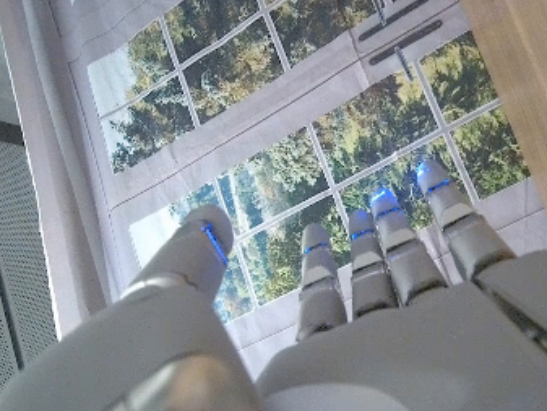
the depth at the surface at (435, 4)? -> 54.4 centimetres
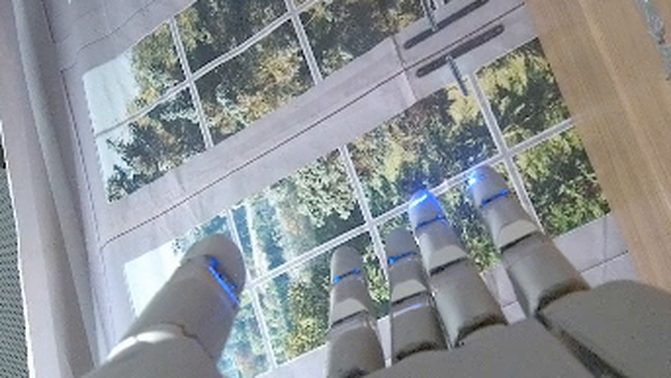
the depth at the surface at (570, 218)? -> 49.8 centimetres
